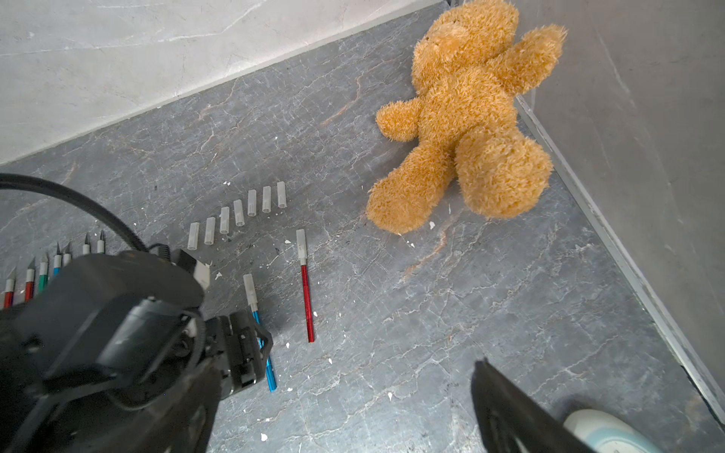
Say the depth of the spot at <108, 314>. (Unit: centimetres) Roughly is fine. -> 12 centimetres
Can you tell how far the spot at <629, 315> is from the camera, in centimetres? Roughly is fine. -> 29 centimetres
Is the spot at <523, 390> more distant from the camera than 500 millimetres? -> nope
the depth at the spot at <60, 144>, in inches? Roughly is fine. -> 20 inches
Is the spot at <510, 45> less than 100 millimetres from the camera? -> nope
